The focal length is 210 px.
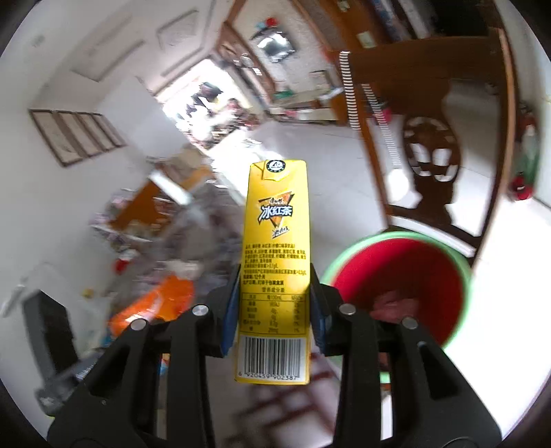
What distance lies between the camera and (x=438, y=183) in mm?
376

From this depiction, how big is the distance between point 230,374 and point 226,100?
5358 mm

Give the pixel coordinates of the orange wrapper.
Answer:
[155, 303]

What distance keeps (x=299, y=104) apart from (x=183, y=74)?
3.26 meters

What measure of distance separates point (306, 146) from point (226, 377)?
2483mm

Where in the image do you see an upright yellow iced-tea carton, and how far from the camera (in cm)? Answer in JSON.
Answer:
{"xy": [275, 241], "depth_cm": 10.8}

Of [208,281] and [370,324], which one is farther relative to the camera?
[208,281]

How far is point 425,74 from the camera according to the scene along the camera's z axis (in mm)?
250

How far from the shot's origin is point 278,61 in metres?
2.76

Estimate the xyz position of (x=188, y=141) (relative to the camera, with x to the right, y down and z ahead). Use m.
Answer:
(-1.557, -1.360, 3.489)

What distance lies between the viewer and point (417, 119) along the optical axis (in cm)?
33.5

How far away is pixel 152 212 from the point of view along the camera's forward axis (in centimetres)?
84.6

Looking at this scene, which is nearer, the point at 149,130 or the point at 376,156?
the point at 376,156

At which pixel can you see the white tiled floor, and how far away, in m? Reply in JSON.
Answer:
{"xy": [310, 144], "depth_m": 2.370}

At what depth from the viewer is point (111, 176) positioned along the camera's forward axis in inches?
67.81

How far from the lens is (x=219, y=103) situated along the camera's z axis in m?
4.48

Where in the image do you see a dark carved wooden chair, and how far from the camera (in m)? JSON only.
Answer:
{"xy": [430, 155], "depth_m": 0.359}

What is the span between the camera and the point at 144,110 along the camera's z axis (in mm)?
2768

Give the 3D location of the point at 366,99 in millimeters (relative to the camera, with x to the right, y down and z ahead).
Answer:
(231, -290, 435)

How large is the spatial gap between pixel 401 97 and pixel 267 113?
4.83m

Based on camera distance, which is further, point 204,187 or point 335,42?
point 335,42
